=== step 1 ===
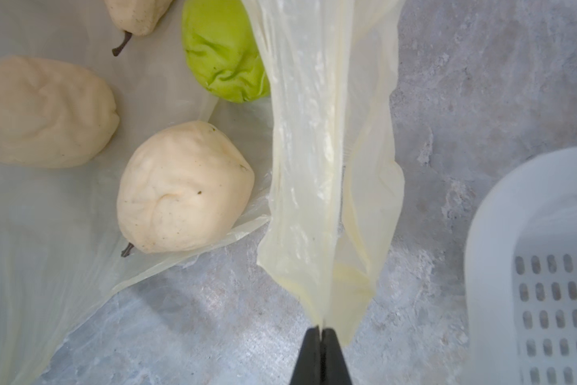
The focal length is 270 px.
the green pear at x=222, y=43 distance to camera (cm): 16.5
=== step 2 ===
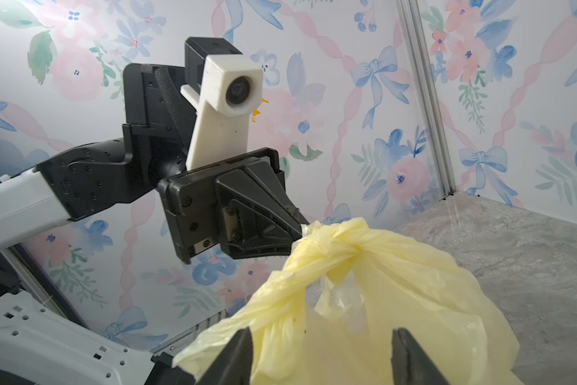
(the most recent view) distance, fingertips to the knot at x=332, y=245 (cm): 5.4
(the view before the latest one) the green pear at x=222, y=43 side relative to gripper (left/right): left
